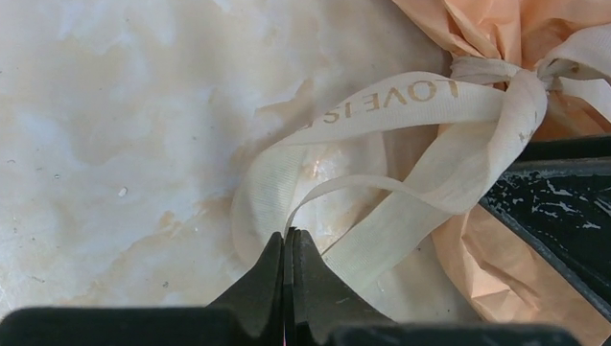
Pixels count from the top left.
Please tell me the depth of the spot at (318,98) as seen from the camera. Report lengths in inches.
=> 7.1 in
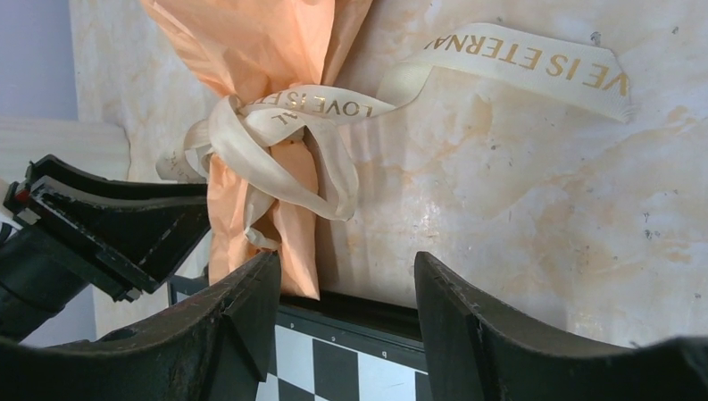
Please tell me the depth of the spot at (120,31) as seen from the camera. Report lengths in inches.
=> 19.4 in
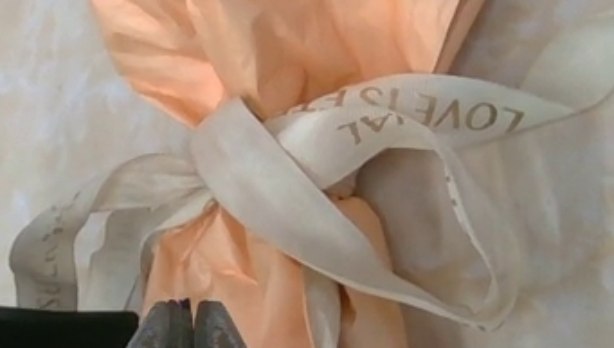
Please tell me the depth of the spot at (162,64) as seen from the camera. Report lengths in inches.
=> 10.8 in
